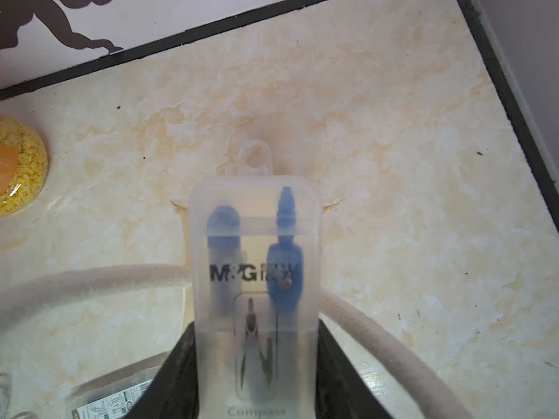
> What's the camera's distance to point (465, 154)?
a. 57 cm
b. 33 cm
b. 33 cm
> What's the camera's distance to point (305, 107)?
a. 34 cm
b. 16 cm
a. 34 cm
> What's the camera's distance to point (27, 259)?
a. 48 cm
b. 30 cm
b. 30 cm
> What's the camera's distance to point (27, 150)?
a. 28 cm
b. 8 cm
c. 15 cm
a. 28 cm
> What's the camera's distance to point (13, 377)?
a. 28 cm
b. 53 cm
a. 28 cm
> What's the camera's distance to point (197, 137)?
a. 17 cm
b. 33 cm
b. 33 cm
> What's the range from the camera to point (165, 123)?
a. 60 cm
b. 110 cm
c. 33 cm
c. 33 cm
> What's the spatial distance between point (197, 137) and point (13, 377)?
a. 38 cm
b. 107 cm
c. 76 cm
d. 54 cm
a. 38 cm
